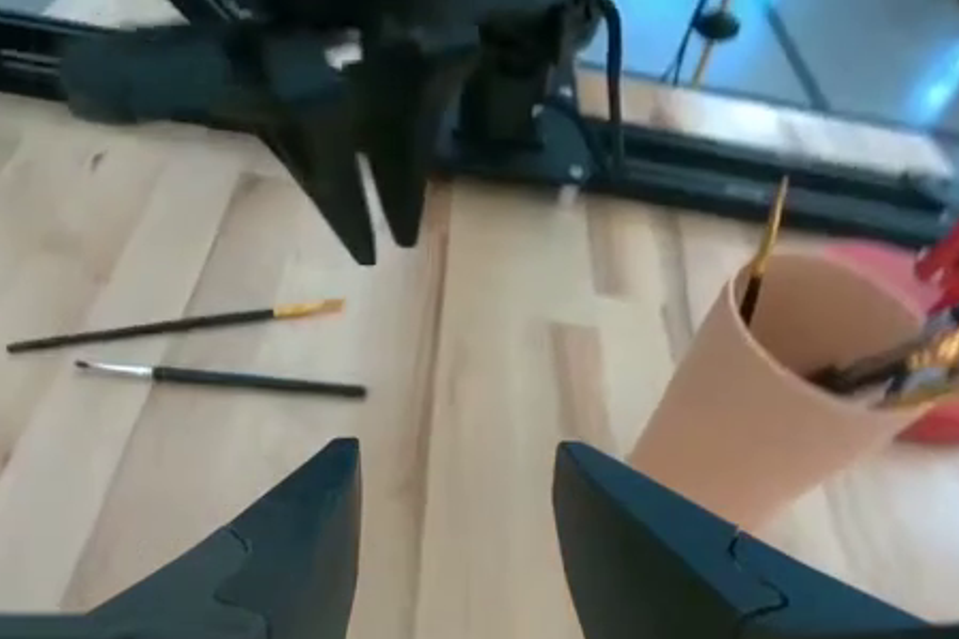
Query: The gripper must shift which way to line up with the tan cup at pixel (774, 385), left or right?
Result: right
Query: Along the tool's pointing axis, how far past the tip is the tan cup at pixel (774, 385) (centimeters)? Number only.
Result: 11.0
